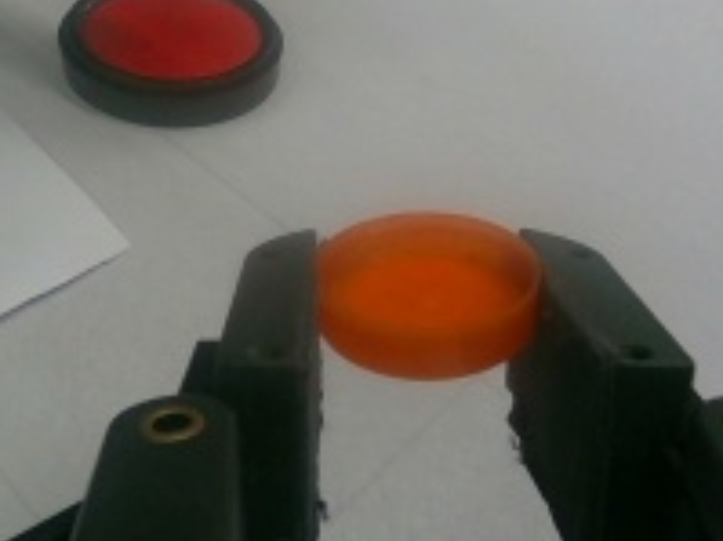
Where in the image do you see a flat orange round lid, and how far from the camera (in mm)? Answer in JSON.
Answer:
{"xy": [426, 292], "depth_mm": 84}

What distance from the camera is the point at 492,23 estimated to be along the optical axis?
30.1 cm

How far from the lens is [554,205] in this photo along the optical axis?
9.19 inches

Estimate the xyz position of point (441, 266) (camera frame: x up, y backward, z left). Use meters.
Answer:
(0.000, -0.087, -0.009)

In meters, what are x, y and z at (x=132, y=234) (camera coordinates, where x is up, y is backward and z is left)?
(0.009, -0.201, 0.059)

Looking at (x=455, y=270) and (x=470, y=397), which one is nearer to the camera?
(x=455, y=270)

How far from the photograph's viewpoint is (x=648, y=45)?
30.6cm

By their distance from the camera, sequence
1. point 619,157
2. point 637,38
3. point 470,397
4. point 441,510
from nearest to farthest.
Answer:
point 441,510
point 470,397
point 619,157
point 637,38

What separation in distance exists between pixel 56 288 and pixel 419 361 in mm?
133

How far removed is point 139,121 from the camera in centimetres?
23.0

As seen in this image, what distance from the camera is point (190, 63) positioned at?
235mm

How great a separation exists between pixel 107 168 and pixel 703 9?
257 mm

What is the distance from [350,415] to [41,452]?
64 mm

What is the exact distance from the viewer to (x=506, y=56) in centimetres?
28.6

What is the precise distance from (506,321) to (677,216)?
179mm

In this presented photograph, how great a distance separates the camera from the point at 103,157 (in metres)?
0.219

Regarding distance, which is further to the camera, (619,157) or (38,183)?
(619,157)

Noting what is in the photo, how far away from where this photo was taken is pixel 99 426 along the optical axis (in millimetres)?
164
